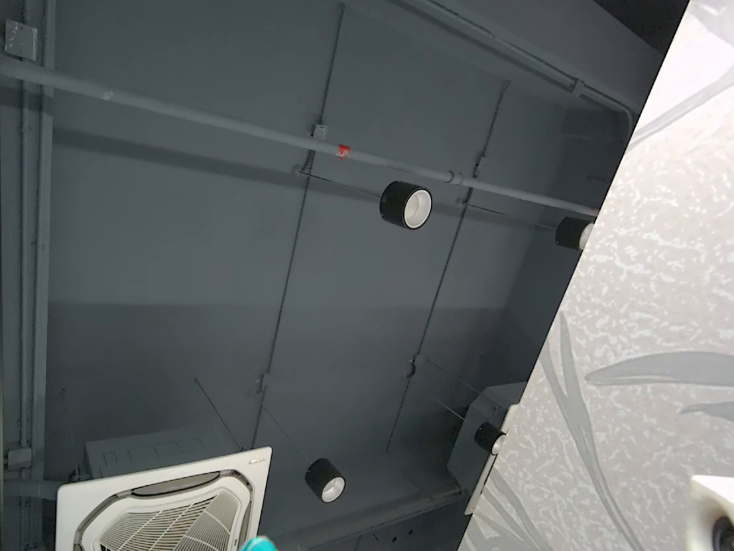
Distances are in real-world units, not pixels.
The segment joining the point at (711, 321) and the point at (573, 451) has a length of 0.2 m.
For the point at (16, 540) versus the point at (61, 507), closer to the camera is the point at (61, 507).
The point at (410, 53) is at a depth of 3.0 m.
